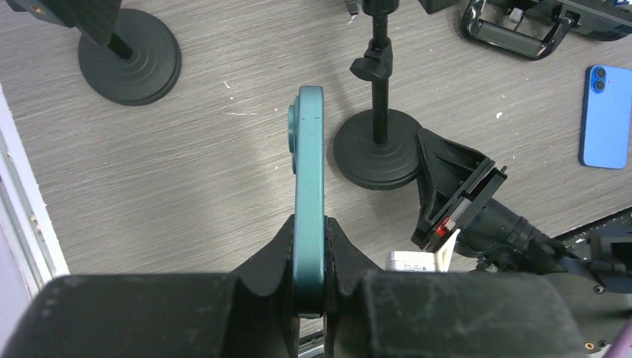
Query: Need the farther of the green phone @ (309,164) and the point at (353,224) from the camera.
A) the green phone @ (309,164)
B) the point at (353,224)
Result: B
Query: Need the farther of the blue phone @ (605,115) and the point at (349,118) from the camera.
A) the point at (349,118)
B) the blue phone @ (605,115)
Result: B
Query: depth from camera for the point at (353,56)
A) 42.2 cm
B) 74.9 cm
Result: A
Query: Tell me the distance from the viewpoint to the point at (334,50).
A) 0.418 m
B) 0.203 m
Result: A
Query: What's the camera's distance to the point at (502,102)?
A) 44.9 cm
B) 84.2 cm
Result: A
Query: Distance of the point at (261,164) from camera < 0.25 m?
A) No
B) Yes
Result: A
